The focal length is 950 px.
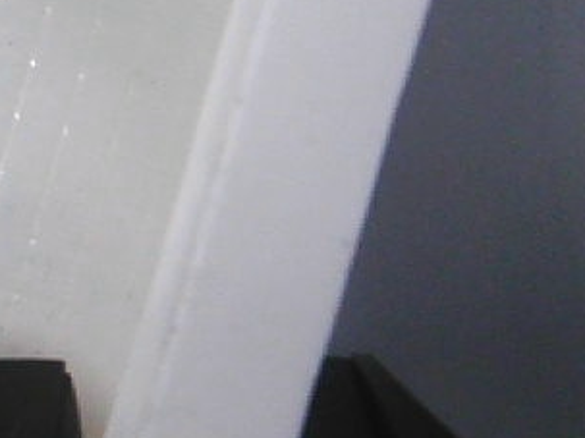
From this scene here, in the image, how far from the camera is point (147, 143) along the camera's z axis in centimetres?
32.2

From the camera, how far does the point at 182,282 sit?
87mm

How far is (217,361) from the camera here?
0.282 ft

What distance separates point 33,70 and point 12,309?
0.08 meters

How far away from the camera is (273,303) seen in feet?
0.29

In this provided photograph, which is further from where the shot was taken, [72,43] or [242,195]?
[72,43]

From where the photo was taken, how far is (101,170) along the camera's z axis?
0.32 m

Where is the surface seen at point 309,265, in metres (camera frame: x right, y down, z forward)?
(0.002, 0.004, 0.089)

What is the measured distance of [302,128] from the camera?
0.291 ft

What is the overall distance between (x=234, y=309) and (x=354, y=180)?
0.054 feet

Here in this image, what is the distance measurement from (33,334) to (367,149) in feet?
0.82

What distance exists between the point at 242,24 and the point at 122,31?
231 millimetres

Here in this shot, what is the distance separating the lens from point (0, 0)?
306 millimetres

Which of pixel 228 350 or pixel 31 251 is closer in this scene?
pixel 228 350

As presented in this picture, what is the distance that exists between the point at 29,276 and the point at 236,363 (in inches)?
9.66

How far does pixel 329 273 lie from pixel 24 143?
24.4cm

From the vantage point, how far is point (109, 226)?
320 millimetres

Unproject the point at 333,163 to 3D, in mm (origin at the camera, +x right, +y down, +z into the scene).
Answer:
(4, -5, 89)

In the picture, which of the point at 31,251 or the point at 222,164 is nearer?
the point at 222,164

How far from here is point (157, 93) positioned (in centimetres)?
32.1

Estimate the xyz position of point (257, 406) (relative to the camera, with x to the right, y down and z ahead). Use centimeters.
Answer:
(-0.3, 1.7, 8.7)
